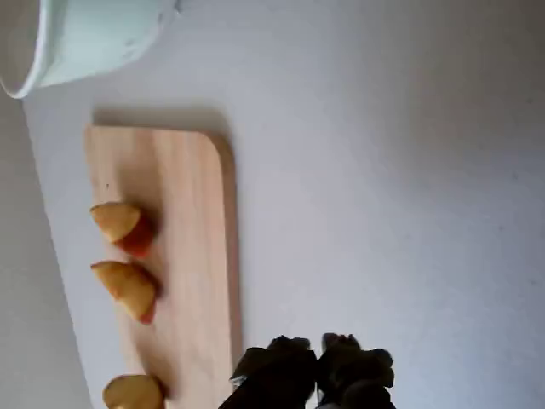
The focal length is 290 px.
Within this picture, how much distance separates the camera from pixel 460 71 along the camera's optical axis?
83 millimetres

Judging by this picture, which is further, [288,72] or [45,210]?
[45,210]

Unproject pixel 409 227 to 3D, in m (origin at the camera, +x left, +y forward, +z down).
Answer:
(-0.056, 0.103, 0.001)

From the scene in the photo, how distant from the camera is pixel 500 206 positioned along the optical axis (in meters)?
0.09

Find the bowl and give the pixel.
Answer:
(77,43)

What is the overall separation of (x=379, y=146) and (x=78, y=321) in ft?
1.48

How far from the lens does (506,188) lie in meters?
0.08

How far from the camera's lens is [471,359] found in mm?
102

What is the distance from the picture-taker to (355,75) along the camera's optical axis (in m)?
0.10

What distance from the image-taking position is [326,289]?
13.2cm

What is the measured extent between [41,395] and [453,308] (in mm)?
531

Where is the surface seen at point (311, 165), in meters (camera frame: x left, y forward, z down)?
(-0.025, 0.120, -0.024)

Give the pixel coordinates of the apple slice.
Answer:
(128,287)

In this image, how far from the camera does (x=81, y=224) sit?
0.30 m

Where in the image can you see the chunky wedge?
(132, 393)

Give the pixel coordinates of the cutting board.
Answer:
(201, 256)

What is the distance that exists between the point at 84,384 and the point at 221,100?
1.651ft

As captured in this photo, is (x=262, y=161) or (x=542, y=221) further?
(x=262, y=161)

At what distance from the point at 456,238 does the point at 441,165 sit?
24 mm

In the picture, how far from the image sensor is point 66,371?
17.17 inches

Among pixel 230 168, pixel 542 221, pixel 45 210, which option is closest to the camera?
pixel 542 221
